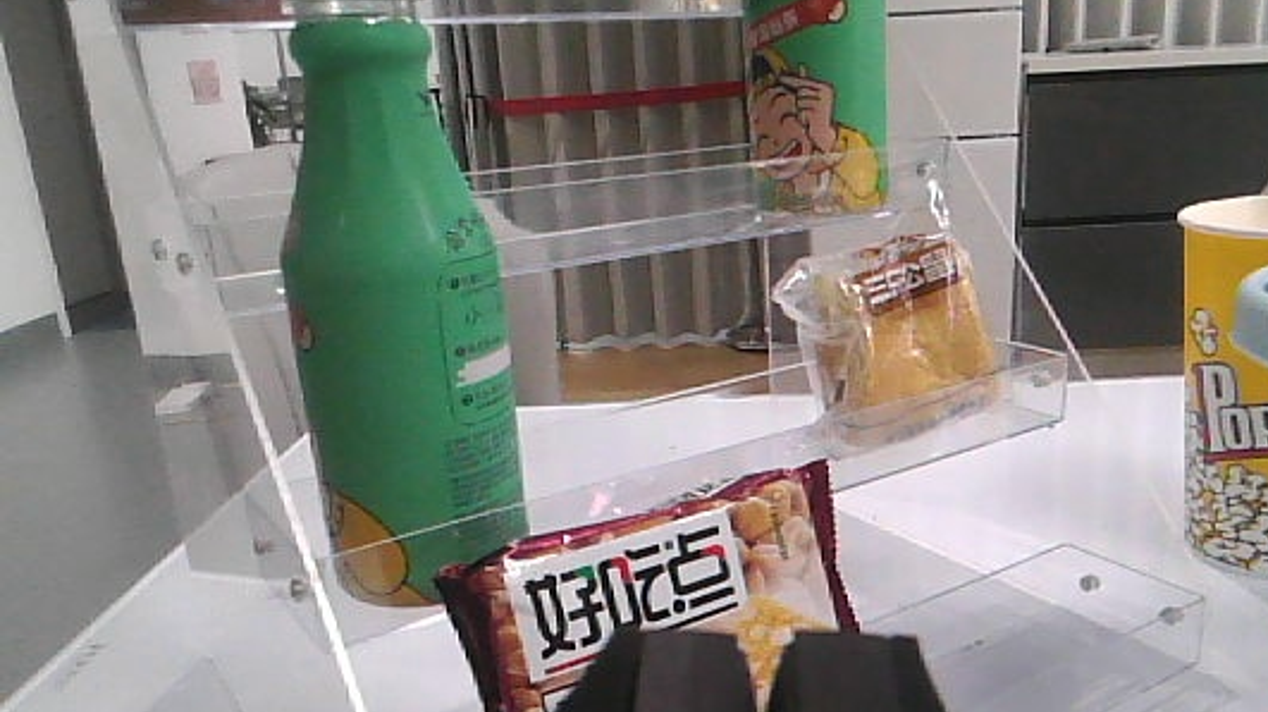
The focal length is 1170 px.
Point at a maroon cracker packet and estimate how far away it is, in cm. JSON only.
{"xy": [669, 610], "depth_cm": 37.4}
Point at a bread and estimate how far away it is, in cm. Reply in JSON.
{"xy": [901, 340], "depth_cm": 49.5}
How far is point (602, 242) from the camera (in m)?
0.48
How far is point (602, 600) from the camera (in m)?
0.36
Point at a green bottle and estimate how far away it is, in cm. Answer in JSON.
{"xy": [397, 311], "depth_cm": 35.0}
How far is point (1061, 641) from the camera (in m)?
0.55
